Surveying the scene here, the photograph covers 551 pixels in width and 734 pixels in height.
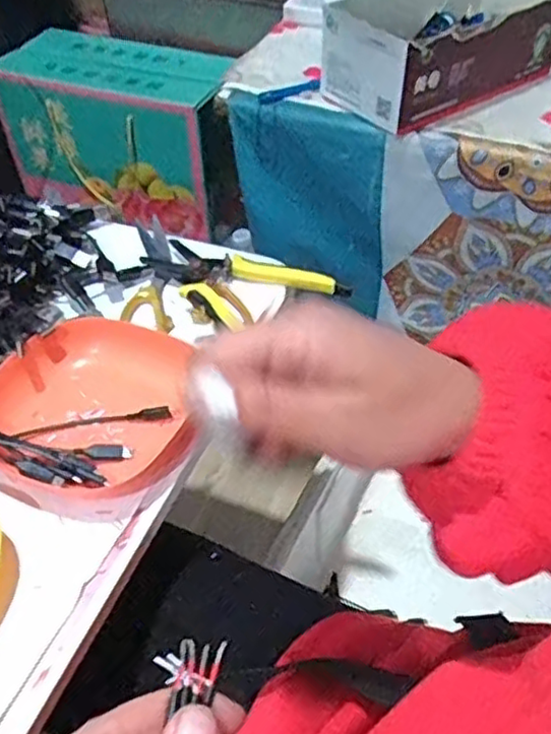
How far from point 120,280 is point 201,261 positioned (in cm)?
6.9

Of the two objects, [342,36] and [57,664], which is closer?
[57,664]

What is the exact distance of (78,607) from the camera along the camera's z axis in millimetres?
392

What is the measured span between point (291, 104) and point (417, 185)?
16.0cm

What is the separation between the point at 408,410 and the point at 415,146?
51.5 cm

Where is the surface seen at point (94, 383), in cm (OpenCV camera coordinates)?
(-12.8, 1.2, 50.2)

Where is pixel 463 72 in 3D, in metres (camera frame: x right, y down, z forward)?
(0.191, -0.299, 0.699)

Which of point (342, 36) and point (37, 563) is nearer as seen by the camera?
point (37, 563)

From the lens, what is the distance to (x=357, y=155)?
73.7 centimetres

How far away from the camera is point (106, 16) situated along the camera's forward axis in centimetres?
105.4

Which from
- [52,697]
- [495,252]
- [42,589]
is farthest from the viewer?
[495,252]

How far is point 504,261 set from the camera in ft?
2.530

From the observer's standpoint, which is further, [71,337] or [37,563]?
[71,337]

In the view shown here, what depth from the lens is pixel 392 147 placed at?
28.07 inches

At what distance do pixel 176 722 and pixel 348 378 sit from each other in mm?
126

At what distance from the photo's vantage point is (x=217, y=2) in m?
0.968

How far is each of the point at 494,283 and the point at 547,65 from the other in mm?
252

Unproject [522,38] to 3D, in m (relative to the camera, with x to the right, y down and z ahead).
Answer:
(0.256, -0.342, 0.712)

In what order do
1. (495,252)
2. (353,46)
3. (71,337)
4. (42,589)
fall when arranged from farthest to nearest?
(495,252) > (353,46) > (71,337) > (42,589)

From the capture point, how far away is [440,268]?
0.819 metres

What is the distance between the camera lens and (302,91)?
75.7 cm

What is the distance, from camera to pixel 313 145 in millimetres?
749

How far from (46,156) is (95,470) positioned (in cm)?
72.7
